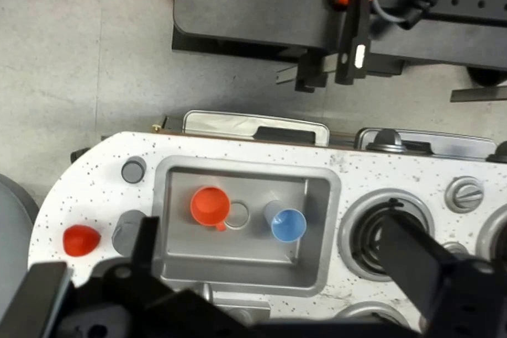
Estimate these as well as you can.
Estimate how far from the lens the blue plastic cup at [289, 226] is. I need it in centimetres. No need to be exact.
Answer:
55
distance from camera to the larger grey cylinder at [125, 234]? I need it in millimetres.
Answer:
490
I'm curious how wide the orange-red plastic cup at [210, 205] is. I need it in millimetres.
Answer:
58
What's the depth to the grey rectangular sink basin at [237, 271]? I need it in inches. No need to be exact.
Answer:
23
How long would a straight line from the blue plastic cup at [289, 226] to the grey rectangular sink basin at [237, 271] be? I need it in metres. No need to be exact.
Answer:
0.11
